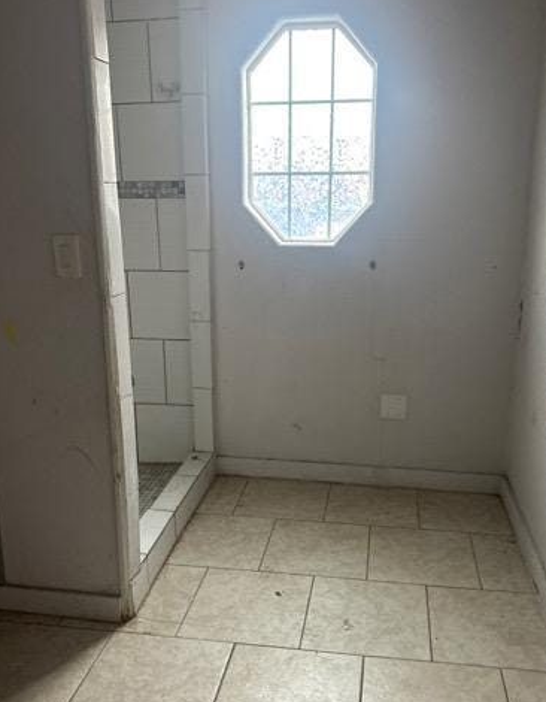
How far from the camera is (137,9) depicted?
236 centimetres

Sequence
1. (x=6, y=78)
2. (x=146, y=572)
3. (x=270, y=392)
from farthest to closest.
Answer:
(x=270, y=392)
(x=146, y=572)
(x=6, y=78)

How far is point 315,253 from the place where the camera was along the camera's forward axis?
2439 mm

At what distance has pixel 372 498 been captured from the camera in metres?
2.53

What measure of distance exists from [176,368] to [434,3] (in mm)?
1657

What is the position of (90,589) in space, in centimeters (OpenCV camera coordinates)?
(-53, 70, 186)

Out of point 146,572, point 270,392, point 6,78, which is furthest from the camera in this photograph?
point 270,392

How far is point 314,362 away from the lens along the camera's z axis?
2553 millimetres

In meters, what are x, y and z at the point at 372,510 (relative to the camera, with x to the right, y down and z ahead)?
(0.38, 0.61, 2.44)

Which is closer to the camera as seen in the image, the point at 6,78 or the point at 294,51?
the point at 6,78

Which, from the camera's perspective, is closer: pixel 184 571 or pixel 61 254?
pixel 61 254

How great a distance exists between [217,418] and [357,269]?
0.86 metres

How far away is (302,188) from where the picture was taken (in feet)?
7.98

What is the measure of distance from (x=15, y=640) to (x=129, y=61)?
2.01 m

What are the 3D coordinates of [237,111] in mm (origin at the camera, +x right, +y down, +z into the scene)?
(-131, -893, 2371)

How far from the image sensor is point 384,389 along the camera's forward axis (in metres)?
2.53

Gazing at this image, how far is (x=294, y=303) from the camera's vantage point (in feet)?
8.23

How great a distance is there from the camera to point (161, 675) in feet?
5.38

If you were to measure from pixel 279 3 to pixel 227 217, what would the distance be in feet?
2.53

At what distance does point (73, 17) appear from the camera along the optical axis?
1.50 metres

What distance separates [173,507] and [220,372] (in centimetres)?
62

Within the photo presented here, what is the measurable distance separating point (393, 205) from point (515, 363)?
747mm

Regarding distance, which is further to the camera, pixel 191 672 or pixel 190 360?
pixel 190 360
